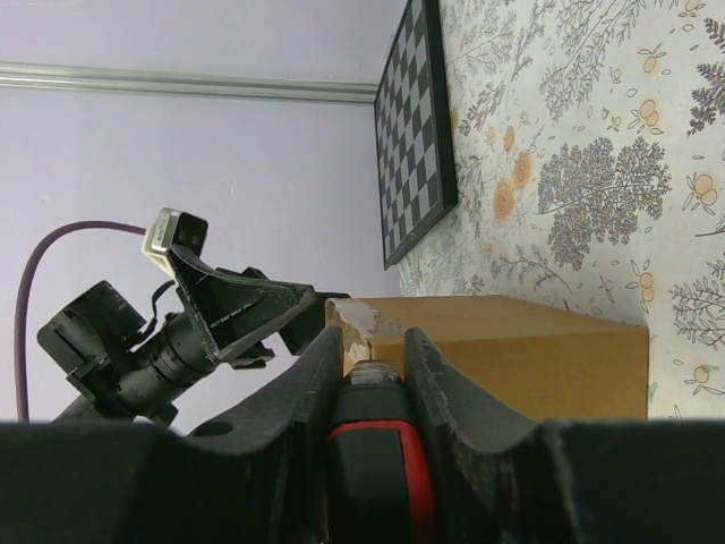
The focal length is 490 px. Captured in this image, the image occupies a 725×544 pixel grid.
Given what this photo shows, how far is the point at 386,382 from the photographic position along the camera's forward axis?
0.374ft

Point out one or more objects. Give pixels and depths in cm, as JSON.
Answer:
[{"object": "cutter", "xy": [374, 453], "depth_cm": 8.5}]

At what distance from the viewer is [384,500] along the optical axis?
0.080 metres

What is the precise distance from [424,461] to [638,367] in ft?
0.767

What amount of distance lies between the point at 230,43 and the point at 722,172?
0.861m

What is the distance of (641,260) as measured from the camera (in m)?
0.275

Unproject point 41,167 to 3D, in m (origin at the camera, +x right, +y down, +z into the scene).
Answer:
(-0.546, -0.178, 0.845)

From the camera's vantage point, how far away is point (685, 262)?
245 mm

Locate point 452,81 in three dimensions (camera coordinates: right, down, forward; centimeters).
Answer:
(10.4, -21.9, 55.9)

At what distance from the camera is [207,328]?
370mm

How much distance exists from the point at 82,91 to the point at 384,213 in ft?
1.911

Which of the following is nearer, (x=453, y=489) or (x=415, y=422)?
(x=453, y=489)

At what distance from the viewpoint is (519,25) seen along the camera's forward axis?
409 millimetres

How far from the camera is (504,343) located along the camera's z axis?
0.835ft

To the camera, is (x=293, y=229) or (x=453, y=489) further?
(x=293, y=229)

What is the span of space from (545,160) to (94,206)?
0.764m

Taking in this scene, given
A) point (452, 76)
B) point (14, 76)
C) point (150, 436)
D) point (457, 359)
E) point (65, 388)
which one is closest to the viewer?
point (150, 436)

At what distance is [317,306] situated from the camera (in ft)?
1.453
